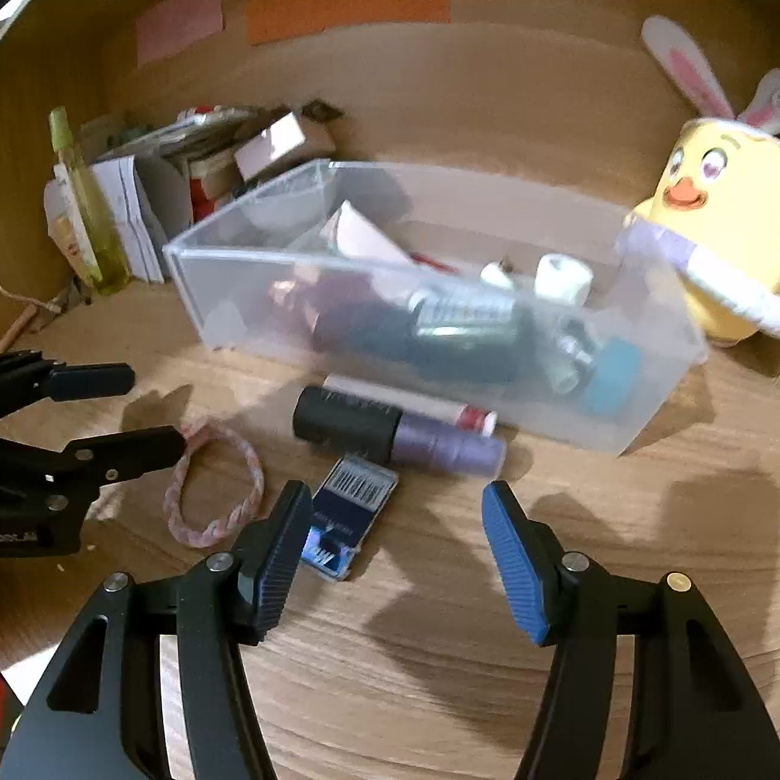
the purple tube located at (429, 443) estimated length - 4.6 cm.
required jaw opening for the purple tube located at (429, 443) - 1.9 cm.
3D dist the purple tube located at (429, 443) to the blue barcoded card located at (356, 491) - 3.6 cm.
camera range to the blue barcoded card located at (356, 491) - 14.7 cm.
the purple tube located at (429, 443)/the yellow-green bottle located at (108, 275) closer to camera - The purple tube.
